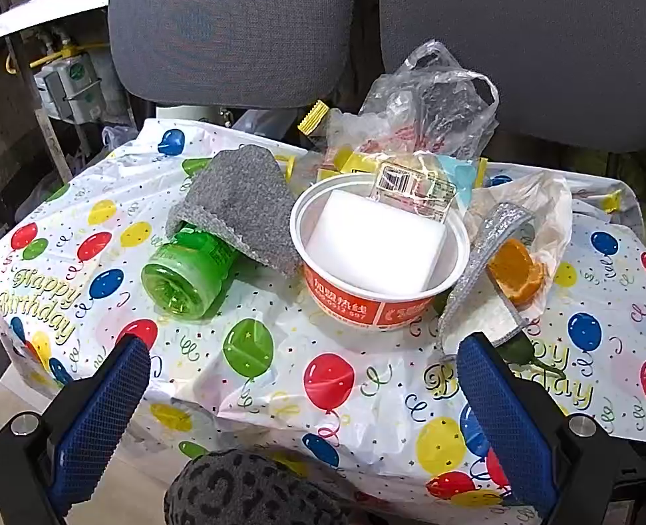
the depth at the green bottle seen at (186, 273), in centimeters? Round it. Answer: 32 cm
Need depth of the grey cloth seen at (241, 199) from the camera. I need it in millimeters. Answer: 384 mm
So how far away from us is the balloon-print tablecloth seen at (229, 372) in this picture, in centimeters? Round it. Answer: 33 cm
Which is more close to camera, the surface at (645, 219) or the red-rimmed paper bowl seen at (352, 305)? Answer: the red-rimmed paper bowl seen at (352, 305)
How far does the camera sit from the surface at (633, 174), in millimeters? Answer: 759 mm
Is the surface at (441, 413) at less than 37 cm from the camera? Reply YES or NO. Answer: YES
